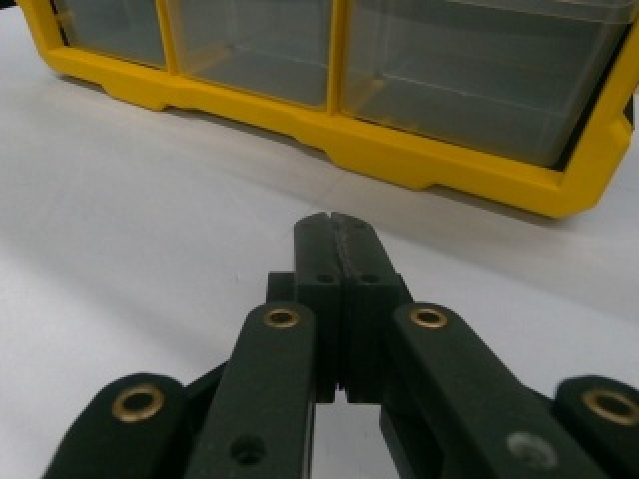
Along the viewing direction, how far away is the spot at pixel 622,126 in mm? Leave out the unit.
Answer:
177
the depth at the spot at pixel 622,60 in mm? Leave out the unit.
Answer:
164
How far off is the spot at pixel 8,34 from the spot at pixel 42,410 in mm? Leave out the unit.
Answer:
445
I need to know: is the spot at pixel 256,56 nearer the camera than the spot at pixel 8,34 is? Return a boolean.
Answer:
True
Give me the depth of the spot at pixel 558,154. Measure in mm. Leave out the unit.
Answer:
204
The spot at pixel 36,320 — depth in mm? Leave out the unit.
Answer:
164
